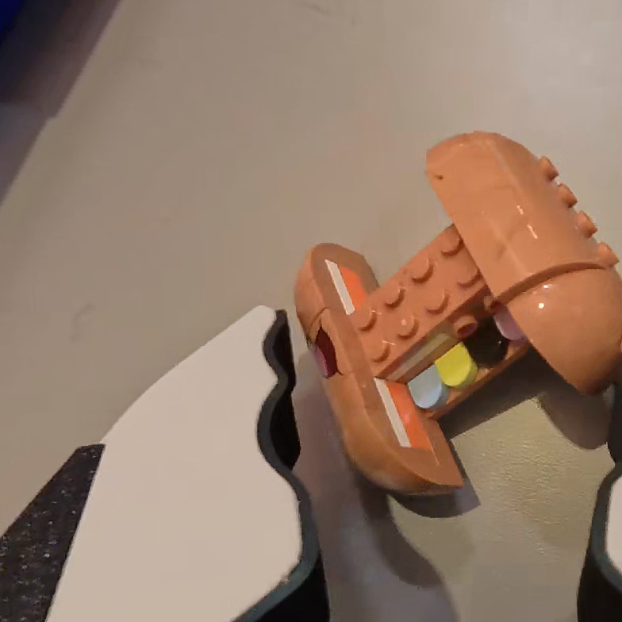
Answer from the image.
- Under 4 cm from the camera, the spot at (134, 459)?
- No.
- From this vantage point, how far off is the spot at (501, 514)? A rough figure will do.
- 13 cm.
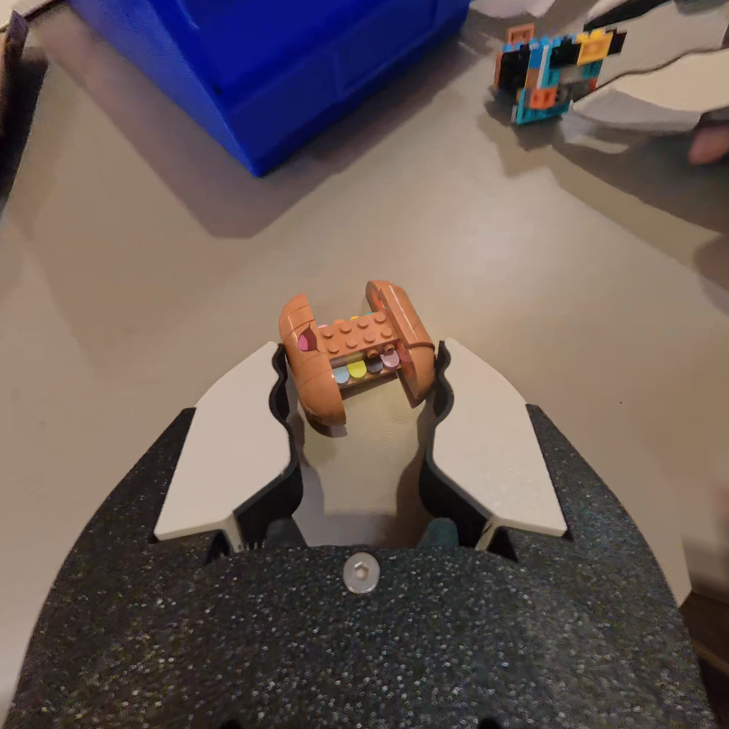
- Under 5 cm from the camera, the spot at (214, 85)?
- No.
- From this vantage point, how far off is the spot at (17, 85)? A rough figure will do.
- 23 cm.
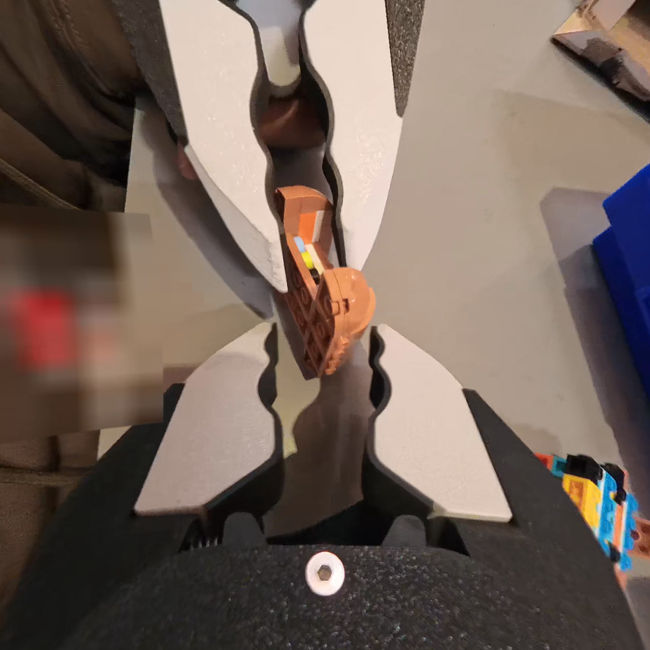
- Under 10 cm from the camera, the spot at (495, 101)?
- No.
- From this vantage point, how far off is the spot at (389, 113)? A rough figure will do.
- 11 cm.
